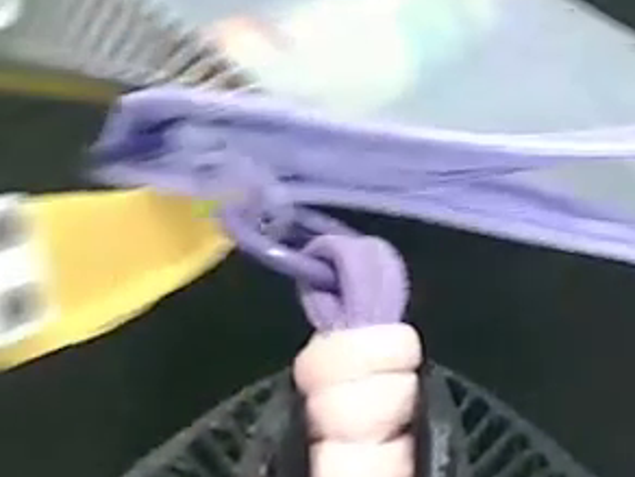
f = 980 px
How far into the scene is pixel 494,367, counting from the camera? In metres, please. Answer: Along the camera's viewing axis, pixel 494,367 is 0.326 m out.
Could you work out the distance between pixel 588,364 and pixel 462,325? In metres, please. Answer: The vector from pixel 588,364 to pixel 462,325 has a length of 0.047 m.
distance from camera to pixel 603,397? In metres, please. Answer: The camera is separated from pixel 603,397 by 0.331 m.
Can you tell how far pixel 151,109 is from the camera? In metres, please. Answer: From the viewpoint of this photo, pixel 151,109 is 0.176 m away.
Estimate depth: pixel 77,3. In metres, please. Answer: The camera is separated from pixel 77,3 by 0.170 m.
